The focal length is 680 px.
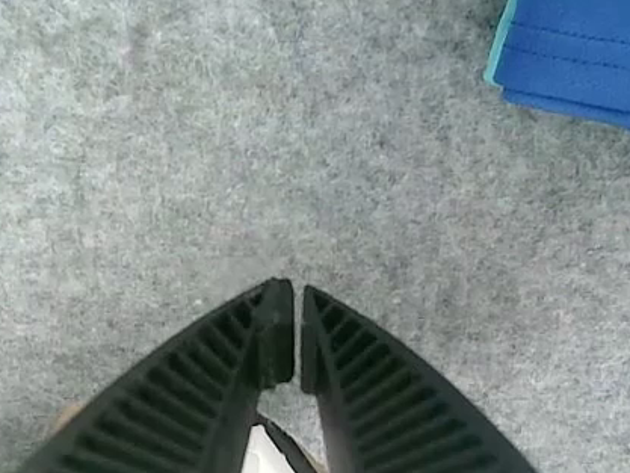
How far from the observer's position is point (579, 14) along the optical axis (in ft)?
0.542

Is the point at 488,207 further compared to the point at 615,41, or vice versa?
the point at 488,207

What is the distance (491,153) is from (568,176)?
0.028m

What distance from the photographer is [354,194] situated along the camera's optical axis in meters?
0.229

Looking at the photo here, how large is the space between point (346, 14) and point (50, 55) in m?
0.093

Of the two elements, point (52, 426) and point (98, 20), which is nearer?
point (98, 20)

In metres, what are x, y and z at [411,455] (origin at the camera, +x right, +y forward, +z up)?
(0.013, 0.091, -0.029)

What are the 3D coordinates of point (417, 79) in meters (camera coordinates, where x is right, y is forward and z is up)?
(0.033, 0.212, 0.050)

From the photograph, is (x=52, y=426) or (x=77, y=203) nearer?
(x=77, y=203)

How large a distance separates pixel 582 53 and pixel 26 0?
16.2 cm

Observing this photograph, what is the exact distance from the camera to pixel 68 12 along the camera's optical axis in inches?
8.17

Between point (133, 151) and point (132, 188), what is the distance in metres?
0.013

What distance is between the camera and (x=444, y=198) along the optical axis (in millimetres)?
229

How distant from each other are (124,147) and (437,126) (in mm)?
103

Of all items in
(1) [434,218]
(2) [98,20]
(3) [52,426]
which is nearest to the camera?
(2) [98,20]

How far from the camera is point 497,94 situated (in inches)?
8.41

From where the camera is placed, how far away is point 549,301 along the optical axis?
0.804ft

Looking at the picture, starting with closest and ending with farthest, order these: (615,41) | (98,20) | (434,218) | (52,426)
(615,41), (98,20), (434,218), (52,426)

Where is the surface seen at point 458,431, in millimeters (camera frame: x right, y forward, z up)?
(20, 94, -26)

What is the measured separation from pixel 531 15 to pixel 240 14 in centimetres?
8.7

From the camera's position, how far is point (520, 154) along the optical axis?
0.222 m

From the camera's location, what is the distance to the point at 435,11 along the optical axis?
20.3cm

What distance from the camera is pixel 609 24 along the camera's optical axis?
0.166 metres
